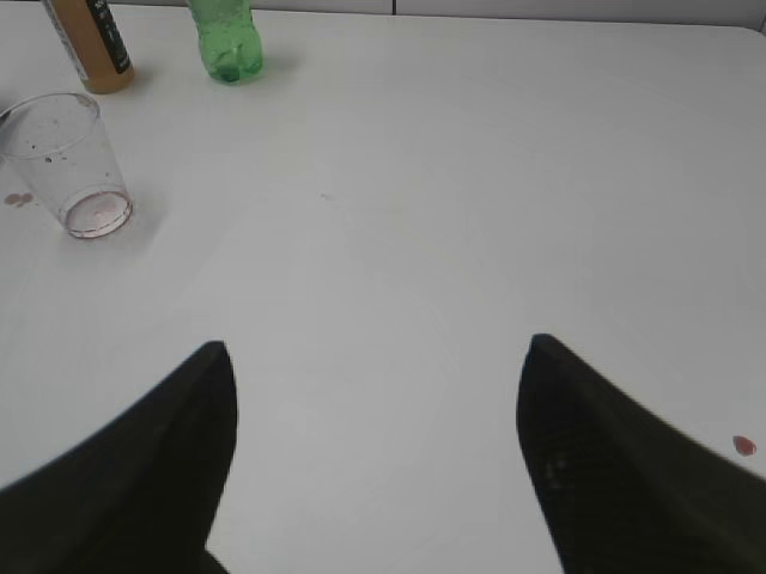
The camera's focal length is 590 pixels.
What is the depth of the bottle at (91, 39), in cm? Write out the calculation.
True span ~ 4.9 cm
Opposite edges: (67, 51), (115, 28)
Span in the image = sqrt((115 - 67)**2 + (51 - 28)**2) = 53 px
Distance = focal length * true span / span in the image = 590 * 4.9 / 53 = 54.5 cm
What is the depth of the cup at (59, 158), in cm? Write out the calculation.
True span ~ 10.4 cm
Opposite edges: (38, 97), (86, 237)
Span in the image = sqrt((86 - 38)**2 + (237 - 97)**2) = 148 px
Distance = focal length * true span / span in the image = 590 * 10.4 / 148 = 41.5 cm
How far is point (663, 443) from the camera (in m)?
0.082
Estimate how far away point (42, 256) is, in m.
0.449
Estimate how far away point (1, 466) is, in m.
0.346
